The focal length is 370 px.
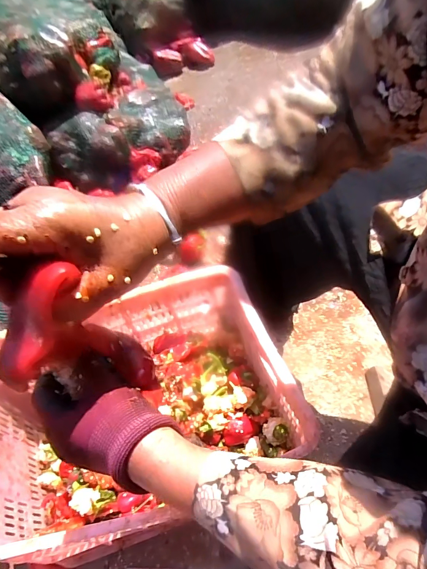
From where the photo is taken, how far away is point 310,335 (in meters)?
0.905

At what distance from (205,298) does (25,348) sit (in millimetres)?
496

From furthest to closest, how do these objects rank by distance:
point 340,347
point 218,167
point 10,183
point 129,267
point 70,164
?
point 70,164 → point 10,183 → point 340,347 → point 218,167 → point 129,267

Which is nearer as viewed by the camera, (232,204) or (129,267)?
(129,267)

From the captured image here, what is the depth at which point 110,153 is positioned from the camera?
3.837 feet

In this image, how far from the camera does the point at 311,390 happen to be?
2.648ft

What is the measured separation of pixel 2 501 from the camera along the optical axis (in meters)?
0.555

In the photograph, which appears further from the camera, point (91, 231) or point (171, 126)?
point (171, 126)

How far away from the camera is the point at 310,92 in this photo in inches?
12.33

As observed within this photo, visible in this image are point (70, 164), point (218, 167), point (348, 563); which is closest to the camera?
point (348, 563)

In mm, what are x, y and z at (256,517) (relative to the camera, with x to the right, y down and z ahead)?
(28, 155, 213)

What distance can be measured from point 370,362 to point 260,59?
1253mm

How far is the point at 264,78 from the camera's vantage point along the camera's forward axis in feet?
5.143

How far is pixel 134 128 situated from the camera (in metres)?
1.186

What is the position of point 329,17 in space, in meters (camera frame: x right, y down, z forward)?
(0.479, -1.028, 1.707)

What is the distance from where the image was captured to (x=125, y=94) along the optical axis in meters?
1.264

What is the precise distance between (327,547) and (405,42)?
1.034 feet

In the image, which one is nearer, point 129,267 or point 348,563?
point 348,563

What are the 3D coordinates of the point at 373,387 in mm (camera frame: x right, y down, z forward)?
(368, 243, 785)

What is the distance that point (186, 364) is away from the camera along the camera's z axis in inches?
25.57

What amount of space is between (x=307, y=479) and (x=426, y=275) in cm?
20.5

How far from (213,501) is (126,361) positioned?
150 millimetres

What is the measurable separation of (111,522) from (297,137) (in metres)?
0.475
